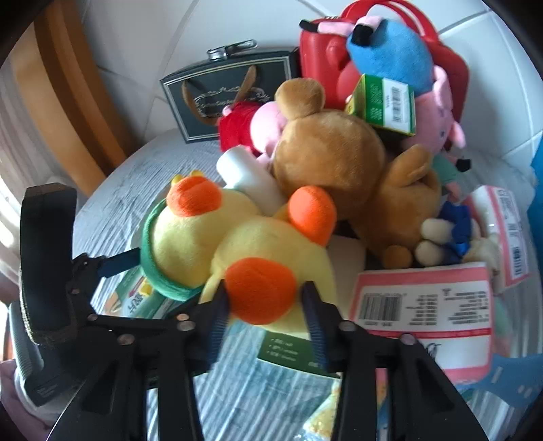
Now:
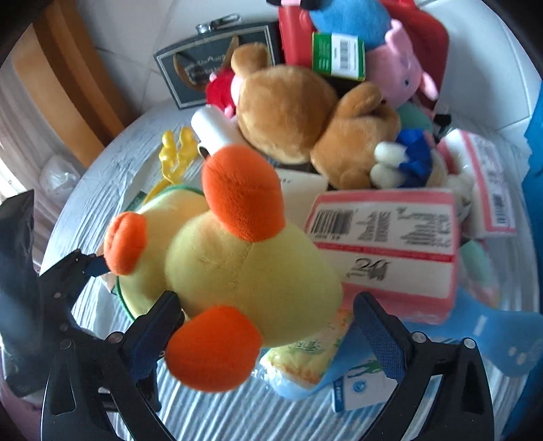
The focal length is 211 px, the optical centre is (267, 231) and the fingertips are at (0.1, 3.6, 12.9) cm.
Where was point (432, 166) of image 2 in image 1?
[470, 240]
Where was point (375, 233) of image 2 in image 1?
[425, 317]
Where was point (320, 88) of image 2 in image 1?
[376, 146]
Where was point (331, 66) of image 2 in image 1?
[383, 117]
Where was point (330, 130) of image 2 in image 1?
[380, 197]
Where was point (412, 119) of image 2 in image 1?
[444, 172]
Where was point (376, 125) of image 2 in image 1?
[424, 195]
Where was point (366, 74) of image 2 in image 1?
[416, 129]
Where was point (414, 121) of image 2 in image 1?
[446, 174]
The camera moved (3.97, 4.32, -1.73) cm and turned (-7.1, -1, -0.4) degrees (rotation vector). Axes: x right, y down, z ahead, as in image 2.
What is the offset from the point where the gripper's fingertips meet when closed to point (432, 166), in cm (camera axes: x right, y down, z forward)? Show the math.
Same point in image 1: (470, 240)
Lens distortion: too large to triangulate
Depth ≈ 11.3 cm
Right of the camera ≈ 12.1 cm
Down from the camera ≈ -4.8 cm
From the fingertips = (right, down, depth) − fingertips = (12.1, -4.8, 11.3) − (0.1, 3.6, 12.9) = (12.0, -8.4, -1.6) cm
Between the fingers? no
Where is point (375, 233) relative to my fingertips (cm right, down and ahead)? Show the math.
Same point in image 1: (425, 317)
Lens distortion: too large to triangulate
Depth ≈ 10.9 cm
Right of the camera ≈ 6.2 cm
Down from the camera ≈ 0.1 cm
From the fingertips = (right, down, depth) − fingertips = (6.2, 0.1, 10.9) − (0.1, 3.6, 12.9) = (6.1, -3.5, -2.0) cm
Between the fingers? no
